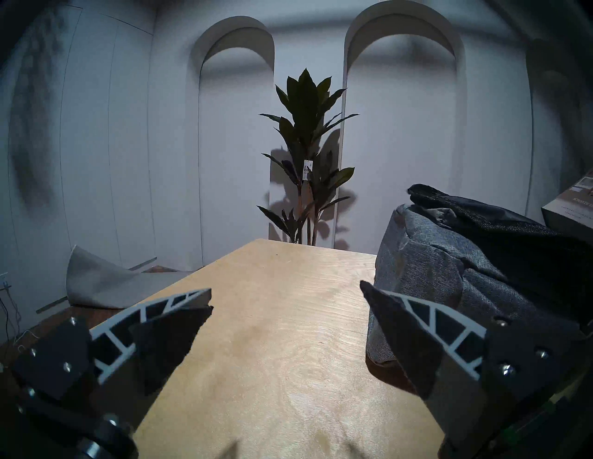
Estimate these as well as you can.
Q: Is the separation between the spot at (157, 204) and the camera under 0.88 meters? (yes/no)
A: no
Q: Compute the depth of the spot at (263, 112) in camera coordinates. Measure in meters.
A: It's 1.757 meters away.
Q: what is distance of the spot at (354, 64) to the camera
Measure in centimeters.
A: Estimated at 150.9 centimeters.
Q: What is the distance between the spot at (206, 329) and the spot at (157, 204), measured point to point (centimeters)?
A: Roughly 213.7 centimeters.
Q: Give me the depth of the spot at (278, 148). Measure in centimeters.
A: It's 164.8 centimeters away.
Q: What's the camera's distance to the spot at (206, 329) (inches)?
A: 11.3 inches.
